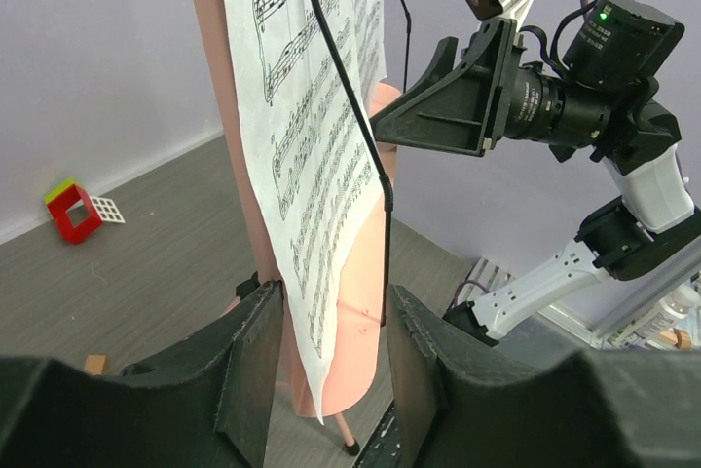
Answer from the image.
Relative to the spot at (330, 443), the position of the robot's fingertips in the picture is higher.
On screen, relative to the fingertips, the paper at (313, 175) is higher.
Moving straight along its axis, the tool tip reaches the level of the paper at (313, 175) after 6.0 cm.
